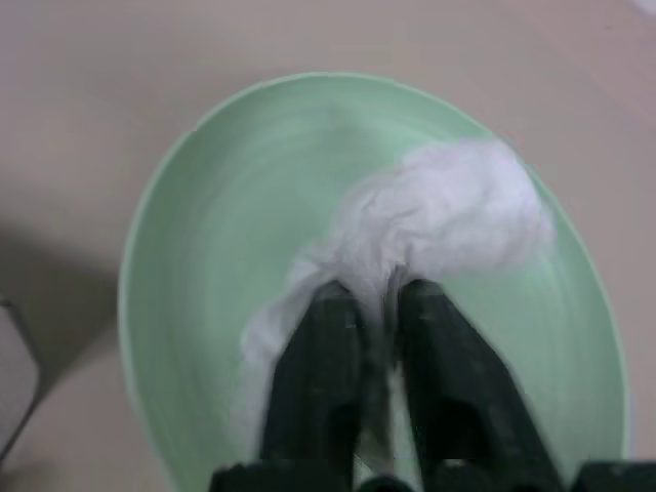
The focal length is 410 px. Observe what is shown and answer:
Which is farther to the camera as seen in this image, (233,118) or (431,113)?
(431,113)

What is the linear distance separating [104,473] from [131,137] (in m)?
0.115

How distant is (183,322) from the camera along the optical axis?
13.1cm

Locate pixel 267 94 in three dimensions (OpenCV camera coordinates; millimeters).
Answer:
(-23, -64, 168)

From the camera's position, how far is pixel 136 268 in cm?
13.4

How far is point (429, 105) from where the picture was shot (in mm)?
203

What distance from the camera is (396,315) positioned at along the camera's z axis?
0.284ft

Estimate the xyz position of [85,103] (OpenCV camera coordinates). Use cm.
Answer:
(-9.2, -5.7, 15.6)

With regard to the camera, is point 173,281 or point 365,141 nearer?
point 173,281

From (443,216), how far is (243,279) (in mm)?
73

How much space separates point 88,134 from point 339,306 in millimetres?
128

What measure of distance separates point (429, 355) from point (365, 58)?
20.2cm

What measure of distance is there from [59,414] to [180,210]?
73 millimetres

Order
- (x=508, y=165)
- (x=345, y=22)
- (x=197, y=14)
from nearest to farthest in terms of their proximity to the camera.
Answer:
(x=508, y=165)
(x=197, y=14)
(x=345, y=22)

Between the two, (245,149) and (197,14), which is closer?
(245,149)

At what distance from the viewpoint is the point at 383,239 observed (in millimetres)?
94

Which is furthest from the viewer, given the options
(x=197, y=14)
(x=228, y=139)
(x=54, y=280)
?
(x=197, y=14)

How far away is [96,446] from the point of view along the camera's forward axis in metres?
0.113

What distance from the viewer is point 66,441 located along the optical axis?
0.112 metres

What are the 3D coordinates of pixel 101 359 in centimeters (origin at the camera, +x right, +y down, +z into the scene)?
(-6.7, 3.4, 12.1)

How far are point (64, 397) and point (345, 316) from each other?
0.093 metres

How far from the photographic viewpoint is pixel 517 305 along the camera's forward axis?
0.185 meters

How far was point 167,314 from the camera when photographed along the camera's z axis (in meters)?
0.131
